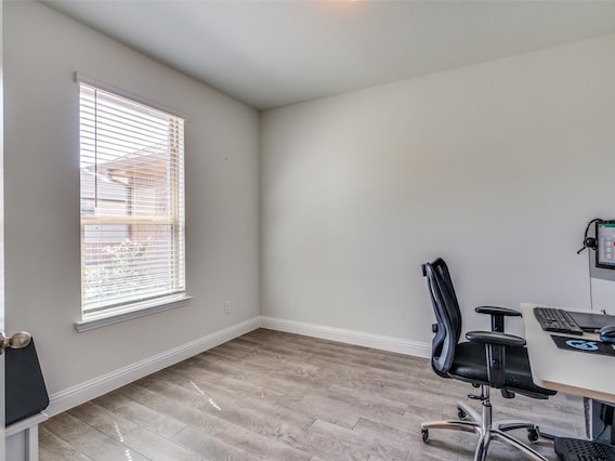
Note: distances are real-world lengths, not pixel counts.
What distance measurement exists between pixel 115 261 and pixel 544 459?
295 cm

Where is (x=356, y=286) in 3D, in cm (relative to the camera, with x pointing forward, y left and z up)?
(321, -53, -60)

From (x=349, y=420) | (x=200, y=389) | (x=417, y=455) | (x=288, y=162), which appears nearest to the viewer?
(x=417, y=455)

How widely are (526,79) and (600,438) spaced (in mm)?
2544

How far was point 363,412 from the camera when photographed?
2.01m

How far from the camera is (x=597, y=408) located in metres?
1.51

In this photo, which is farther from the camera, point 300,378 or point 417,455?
point 300,378

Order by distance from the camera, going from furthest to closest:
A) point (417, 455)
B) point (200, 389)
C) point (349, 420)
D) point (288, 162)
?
point (288, 162), point (200, 389), point (349, 420), point (417, 455)

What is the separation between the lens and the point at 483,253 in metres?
2.64

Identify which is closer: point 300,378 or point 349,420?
point 349,420

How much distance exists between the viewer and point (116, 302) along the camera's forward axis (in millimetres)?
2392

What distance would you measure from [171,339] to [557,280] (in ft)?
10.9

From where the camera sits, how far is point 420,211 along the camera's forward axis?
2.89 meters

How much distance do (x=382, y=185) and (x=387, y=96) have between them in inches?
35.5

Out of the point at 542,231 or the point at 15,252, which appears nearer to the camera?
the point at 15,252

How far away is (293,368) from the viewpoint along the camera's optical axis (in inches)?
106

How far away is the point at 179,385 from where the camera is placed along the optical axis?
240 centimetres

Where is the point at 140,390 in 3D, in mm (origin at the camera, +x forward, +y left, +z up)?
(2325, 1278, -1223)

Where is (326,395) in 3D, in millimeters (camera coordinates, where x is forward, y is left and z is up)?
(2232, -143, -1228)

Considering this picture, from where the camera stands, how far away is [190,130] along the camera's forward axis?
2.94 m

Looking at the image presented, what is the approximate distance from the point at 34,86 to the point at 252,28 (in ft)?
4.84

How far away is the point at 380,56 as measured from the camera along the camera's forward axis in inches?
101

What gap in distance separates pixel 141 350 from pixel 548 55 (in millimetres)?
4122
